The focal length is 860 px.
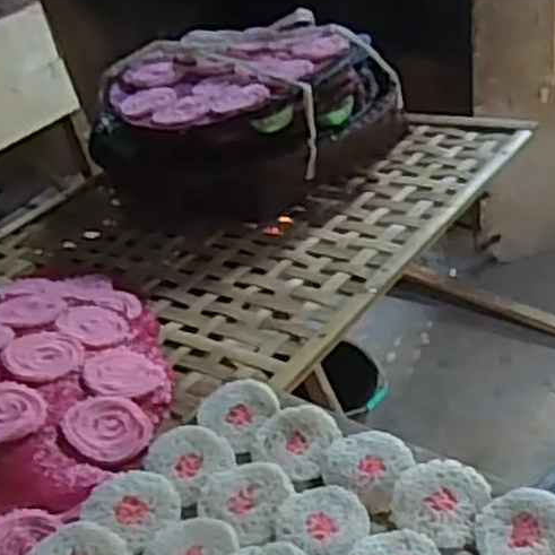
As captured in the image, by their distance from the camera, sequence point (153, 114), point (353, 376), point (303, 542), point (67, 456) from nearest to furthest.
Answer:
point (303, 542) < point (67, 456) < point (153, 114) < point (353, 376)

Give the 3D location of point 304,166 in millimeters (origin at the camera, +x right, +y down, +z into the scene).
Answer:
(36, -139, 1109)

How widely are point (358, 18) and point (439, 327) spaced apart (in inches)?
41.01

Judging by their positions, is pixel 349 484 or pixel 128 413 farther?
pixel 128 413

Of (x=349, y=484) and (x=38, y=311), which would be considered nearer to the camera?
(x=349, y=484)

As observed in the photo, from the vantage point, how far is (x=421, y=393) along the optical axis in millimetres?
1978

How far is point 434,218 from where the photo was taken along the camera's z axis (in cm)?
102.3

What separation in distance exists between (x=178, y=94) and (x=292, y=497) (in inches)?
25.59

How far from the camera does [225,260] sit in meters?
1.057

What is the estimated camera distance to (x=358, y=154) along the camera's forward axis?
114.9cm

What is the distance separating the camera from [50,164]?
2.254 metres

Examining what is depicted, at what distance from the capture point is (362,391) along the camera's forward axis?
1.735 m

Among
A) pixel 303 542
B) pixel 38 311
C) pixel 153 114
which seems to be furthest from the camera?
pixel 153 114

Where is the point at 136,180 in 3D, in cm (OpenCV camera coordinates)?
(-18.3, -12.6, 118.0)

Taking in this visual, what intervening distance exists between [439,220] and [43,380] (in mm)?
479

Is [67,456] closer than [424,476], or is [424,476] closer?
[424,476]

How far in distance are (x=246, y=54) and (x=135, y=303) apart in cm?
43.8

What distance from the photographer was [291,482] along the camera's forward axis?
0.716m

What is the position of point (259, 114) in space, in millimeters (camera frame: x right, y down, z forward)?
(-20, -198, 1082)

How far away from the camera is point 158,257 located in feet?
3.594

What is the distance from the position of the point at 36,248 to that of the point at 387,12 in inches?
68.63

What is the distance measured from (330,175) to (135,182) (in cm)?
26.1

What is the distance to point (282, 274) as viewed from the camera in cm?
99.8
